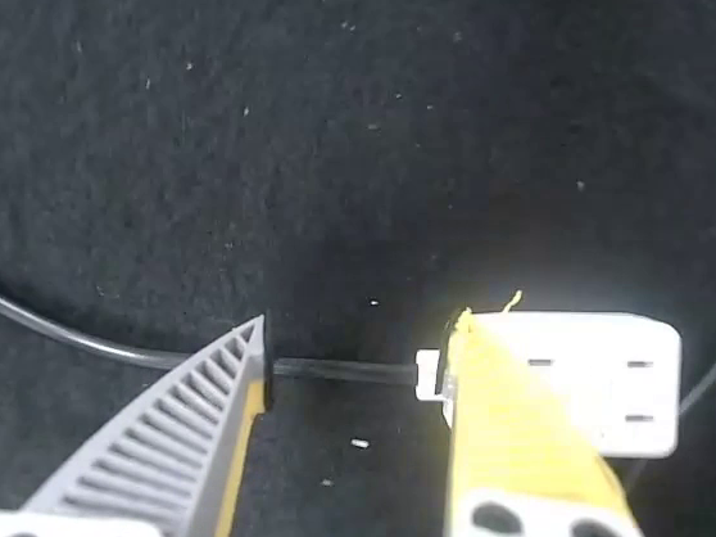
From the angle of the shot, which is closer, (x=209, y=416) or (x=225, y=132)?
(x=209, y=416)

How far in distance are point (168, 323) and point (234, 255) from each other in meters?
0.02

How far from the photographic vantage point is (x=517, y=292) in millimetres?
153

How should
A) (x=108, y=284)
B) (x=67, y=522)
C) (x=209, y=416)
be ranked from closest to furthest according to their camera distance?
1. (x=67, y=522)
2. (x=209, y=416)
3. (x=108, y=284)

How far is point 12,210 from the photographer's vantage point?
0.14 metres

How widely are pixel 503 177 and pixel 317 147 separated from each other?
4.9cm

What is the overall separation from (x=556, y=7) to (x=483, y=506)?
0.13 metres

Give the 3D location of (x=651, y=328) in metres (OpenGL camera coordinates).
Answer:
(0.063, -0.013, -0.130)

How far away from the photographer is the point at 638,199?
0.512 feet

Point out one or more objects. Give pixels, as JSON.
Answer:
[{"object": "black cable", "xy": [334, 369]}]

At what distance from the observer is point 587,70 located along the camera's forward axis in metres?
0.15

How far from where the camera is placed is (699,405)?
6.19 inches

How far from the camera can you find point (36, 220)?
0.451ft

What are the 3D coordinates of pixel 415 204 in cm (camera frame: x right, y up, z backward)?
(1.5, 1.6, -15.0)

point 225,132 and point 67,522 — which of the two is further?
point 225,132

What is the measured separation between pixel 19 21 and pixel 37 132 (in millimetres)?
28

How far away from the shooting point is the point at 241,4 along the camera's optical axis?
142mm

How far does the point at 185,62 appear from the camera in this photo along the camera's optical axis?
0.14m
